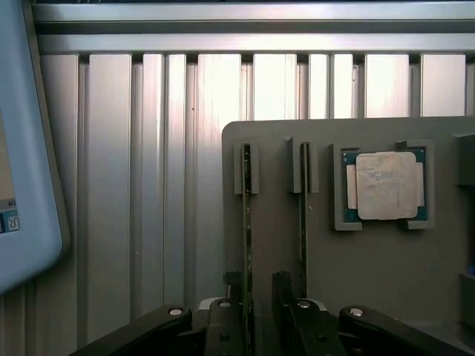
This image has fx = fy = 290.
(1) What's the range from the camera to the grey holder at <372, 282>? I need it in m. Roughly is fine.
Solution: Estimated at 0.20 m.
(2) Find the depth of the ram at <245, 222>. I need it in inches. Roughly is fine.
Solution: Estimated at 7 in.
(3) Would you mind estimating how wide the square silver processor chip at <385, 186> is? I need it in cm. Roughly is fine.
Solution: 4 cm
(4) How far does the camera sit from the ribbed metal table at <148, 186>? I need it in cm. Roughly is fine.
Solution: 21 cm.
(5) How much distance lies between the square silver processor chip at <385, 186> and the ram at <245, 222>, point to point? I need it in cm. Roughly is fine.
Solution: About 9 cm.
